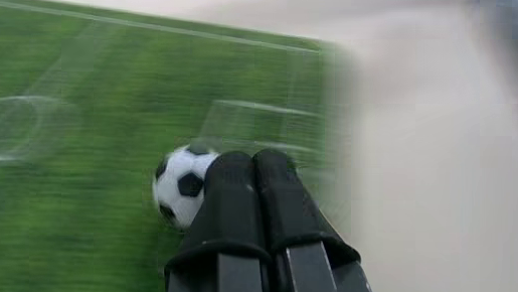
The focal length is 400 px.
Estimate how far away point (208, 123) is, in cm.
15.4
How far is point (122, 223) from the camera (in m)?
0.117
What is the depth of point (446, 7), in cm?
23.6
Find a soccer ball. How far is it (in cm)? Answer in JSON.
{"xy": [178, 181], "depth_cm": 11.1}
